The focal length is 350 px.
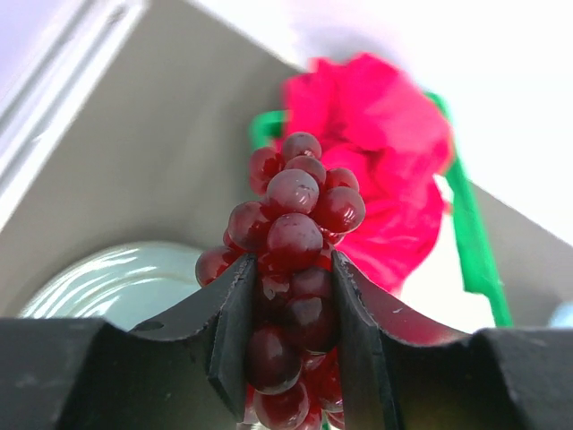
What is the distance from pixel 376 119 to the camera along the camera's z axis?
31.2cm

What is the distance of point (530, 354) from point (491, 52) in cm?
40.2

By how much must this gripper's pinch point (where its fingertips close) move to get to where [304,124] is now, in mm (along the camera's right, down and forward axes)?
(12, -103, 173)

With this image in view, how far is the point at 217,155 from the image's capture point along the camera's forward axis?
0.364 m

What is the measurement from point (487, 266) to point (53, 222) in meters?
0.449

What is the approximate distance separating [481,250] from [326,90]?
0.849 ft

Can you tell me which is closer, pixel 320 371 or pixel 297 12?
pixel 320 371

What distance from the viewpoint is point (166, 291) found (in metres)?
0.317

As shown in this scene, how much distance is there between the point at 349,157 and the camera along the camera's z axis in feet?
1.062

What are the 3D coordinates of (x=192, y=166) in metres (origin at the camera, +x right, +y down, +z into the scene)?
(-0.100, -0.050, 0.352)

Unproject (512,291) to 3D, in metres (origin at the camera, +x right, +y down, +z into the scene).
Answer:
(0.317, 0.109, 0.496)

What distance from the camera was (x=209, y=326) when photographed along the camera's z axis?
73mm

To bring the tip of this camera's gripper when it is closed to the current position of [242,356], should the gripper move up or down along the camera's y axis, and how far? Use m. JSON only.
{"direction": "down", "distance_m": 0.025}

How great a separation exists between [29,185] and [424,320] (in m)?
0.339

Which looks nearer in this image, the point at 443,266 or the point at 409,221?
the point at 409,221

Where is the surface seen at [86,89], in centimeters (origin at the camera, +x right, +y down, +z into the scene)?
(-19.3, -11.9, 32.7)

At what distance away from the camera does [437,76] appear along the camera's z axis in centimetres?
39.6

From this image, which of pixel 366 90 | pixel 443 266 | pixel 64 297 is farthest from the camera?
pixel 443 266

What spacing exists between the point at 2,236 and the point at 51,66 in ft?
0.531

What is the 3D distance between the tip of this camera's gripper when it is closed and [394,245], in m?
0.232

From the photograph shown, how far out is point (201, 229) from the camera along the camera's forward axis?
0.345 meters

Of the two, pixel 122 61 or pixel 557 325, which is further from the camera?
pixel 557 325

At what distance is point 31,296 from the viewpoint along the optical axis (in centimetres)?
28.4

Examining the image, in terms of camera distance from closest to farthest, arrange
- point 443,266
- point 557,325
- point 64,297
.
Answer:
point 64,297
point 443,266
point 557,325

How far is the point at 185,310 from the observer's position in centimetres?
8.6

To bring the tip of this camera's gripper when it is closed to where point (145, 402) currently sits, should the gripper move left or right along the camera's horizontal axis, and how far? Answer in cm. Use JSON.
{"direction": "left", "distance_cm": 2.1}

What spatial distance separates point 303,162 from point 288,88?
20.6 centimetres
